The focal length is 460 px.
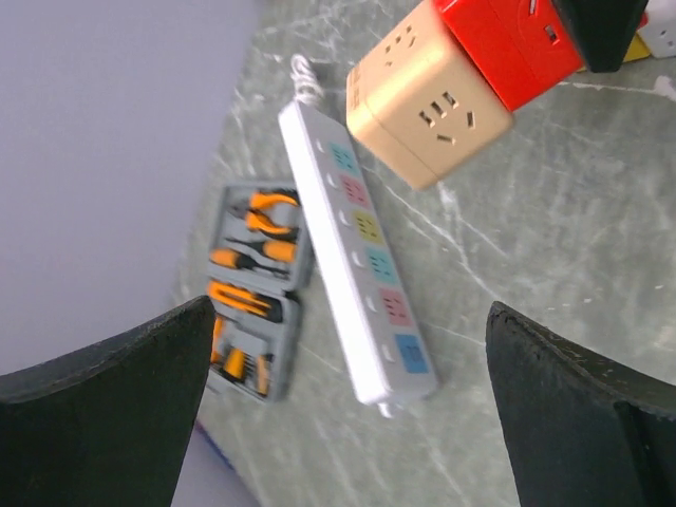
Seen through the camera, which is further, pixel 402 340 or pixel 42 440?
pixel 402 340

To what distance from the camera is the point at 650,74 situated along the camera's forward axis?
0.985 feet

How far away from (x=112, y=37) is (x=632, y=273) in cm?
63.2

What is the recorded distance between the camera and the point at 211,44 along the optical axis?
668 mm

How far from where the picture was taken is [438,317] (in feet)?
1.287

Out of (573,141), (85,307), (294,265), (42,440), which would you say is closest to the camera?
(42,440)

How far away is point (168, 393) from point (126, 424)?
0.062 feet

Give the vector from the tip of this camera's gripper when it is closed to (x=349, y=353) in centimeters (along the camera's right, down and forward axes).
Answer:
(0.5, 5.9, 20.4)

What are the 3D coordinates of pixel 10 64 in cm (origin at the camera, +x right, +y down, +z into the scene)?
(-37.0, -21.3, 53.8)

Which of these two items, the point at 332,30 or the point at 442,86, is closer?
the point at 442,86

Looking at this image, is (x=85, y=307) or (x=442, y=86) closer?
(x=442, y=86)

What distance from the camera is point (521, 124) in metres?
0.364

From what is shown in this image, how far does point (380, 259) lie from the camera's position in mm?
417

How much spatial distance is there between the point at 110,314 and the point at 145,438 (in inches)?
26.72

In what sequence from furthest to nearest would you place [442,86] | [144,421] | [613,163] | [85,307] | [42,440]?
1. [85,307]
2. [613,163]
3. [442,86]
4. [144,421]
5. [42,440]

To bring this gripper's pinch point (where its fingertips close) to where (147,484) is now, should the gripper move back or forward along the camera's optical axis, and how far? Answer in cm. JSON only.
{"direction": "back", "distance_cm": 4.2}

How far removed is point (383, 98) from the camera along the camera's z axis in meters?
0.194

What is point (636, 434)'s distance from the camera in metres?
0.063

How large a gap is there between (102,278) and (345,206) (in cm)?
44.6

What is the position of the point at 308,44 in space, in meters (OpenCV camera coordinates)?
(-0.036, -0.268, 0.590)

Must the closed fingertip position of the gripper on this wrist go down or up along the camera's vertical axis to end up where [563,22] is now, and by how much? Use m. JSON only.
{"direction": "up", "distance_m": 0.102}

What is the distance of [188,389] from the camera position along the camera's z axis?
0.130 metres

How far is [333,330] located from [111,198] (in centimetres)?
39.0

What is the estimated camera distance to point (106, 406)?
0.296 feet

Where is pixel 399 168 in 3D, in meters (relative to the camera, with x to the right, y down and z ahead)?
(0.029, -0.040, 0.213)

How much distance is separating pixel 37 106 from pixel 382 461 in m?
0.564

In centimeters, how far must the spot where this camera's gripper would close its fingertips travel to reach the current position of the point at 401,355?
22.4
